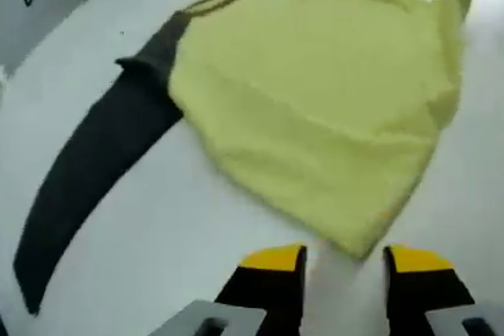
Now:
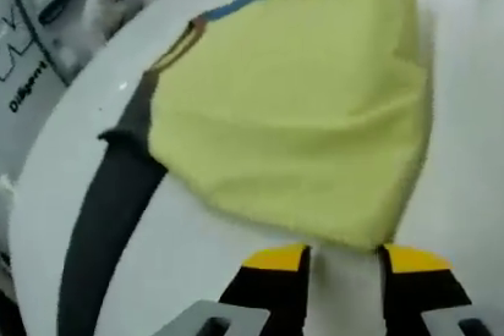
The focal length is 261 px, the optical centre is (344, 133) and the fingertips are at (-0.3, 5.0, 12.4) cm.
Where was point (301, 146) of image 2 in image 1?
[317, 142]
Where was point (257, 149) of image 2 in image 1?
[279, 128]
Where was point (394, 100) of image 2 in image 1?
[410, 134]
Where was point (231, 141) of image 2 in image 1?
[255, 111]
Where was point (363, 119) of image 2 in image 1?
[380, 140]
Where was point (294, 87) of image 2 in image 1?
[325, 80]
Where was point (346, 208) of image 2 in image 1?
[343, 215]
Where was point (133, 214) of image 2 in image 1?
[134, 150]
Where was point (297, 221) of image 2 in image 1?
[299, 212]
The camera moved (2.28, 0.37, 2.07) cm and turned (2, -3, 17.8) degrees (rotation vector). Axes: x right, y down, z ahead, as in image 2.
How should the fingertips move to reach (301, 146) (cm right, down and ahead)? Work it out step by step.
In image 1: (317, 142)
Lens distortion: small
Corrected for the turn = (317, 142) rotated by (-2, 3, -17.8) degrees = (336, 157)
Parallax in x = 336 - 301 = 35 px
Pixels from centre = 336 - 344 = -8 px
Depth = (focal length * move right - pixels from centre * move ahead) / parallax = (261 * 2.28 - (-8) * 2.07) / 35 = (595.08 - (-16.56)) / 35 = 611.64 / 35 = 17.5 cm
Right of the camera = (x - centre x) * depth / focal length = (301 - 344) * 17.5 / 261 = -2.9 cm
Down from the camera = (y - centre y) * depth / focal length = (146 - 133) * 17.5 / 261 = 0.9 cm
From the fingertips = (right, down, depth) - fingertips = (-2.9, 0.9, 17.5) - (-0.3, 5.0, 12.4) = (-2.6, -4.1, 5.1) cm
Between the fingers? no
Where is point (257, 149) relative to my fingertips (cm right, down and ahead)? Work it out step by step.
In image 1: (279, 128)
Lens distortion: small
Corrected for the turn = (279, 128) rotated by (-2, 3, -17.8) degrees = (296, 155)
Parallax in x = 296 - 257 = 39 px
Pixels from centre = 296 - 344 = -48 px
Depth = (focal length * move right - pixels from centre * move ahead) / parallax = (261 * 2.28 - (-48) * 2.07) / 39 = (595.08 - (-99.36)) / 39 = 694.44 / 39 = 17.8 cm
Right of the camera ≈ -6.2 cm
Down from the camera ≈ 1.1 cm
From the fingertips = (right, down, depth) - fingertips = (-6.2, 1.1, 17.8) - (-0.3, 5.0, 12.4) = (-5.9, -3.9, 5.4) cm
Between the fingers? no
